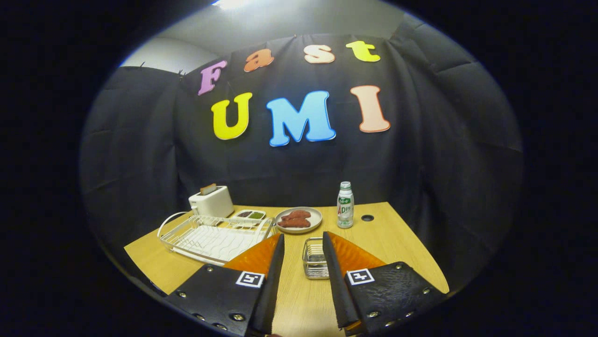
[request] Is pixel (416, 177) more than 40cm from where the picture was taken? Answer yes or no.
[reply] Yes
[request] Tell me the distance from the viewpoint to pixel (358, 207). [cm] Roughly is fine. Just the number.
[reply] 75
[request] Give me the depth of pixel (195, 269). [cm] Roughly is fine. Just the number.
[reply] 29
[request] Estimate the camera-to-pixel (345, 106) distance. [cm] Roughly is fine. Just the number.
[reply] 69
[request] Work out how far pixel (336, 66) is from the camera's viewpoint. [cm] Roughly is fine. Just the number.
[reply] 65
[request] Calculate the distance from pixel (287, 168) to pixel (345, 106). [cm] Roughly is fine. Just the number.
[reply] 48
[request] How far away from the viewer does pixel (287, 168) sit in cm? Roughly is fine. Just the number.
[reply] 81
